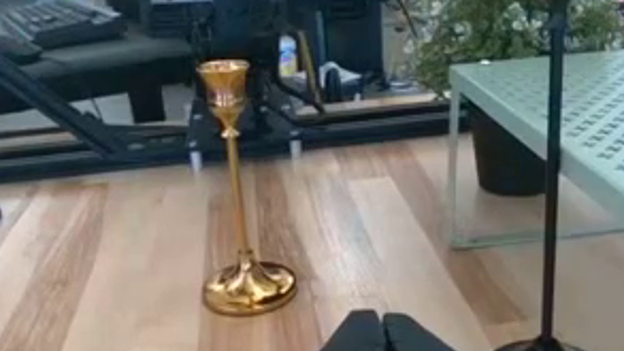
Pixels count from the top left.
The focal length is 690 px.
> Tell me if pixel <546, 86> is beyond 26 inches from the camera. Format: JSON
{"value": false}
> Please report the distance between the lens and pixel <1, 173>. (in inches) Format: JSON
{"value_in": 29.2}
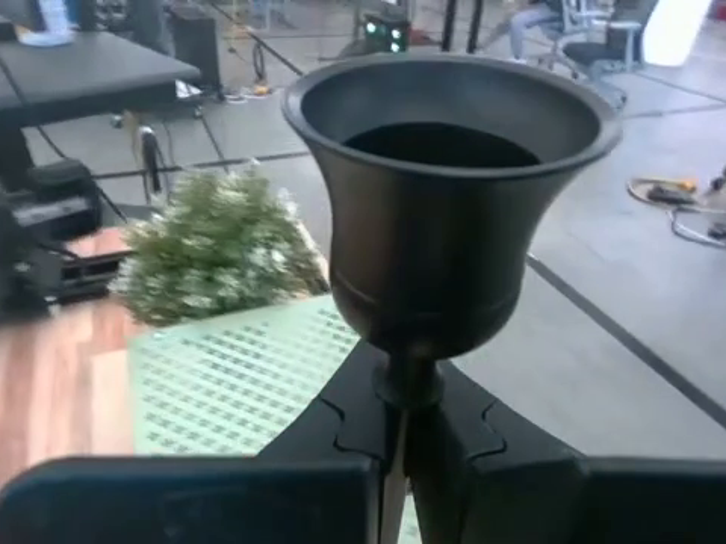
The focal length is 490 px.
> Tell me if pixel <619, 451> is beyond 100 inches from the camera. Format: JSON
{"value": false}
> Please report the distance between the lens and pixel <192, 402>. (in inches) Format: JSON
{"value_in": 13.0}
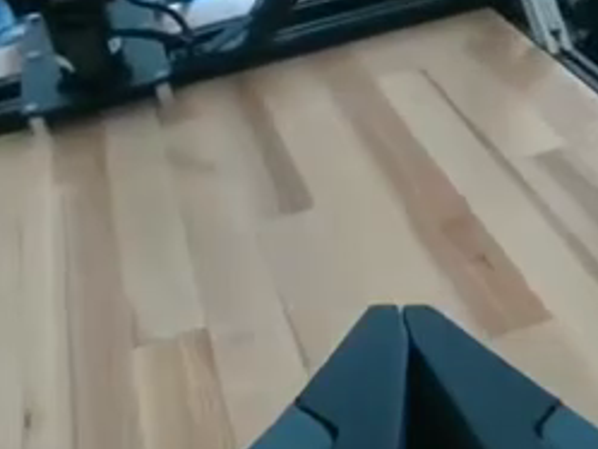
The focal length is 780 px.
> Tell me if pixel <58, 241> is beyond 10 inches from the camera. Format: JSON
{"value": true}
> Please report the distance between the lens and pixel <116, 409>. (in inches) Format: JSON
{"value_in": 16.4}
